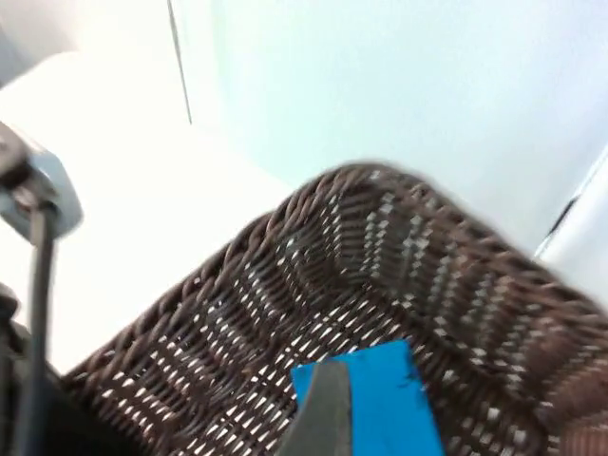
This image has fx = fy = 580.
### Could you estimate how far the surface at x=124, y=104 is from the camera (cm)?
68.1 cm

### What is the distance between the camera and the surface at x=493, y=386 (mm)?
440 mm

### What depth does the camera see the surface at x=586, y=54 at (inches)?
12.8 in

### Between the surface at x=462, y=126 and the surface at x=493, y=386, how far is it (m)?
0.195 m

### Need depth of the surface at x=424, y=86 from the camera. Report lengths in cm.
41.8 cm

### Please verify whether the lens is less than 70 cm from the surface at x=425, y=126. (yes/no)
yes

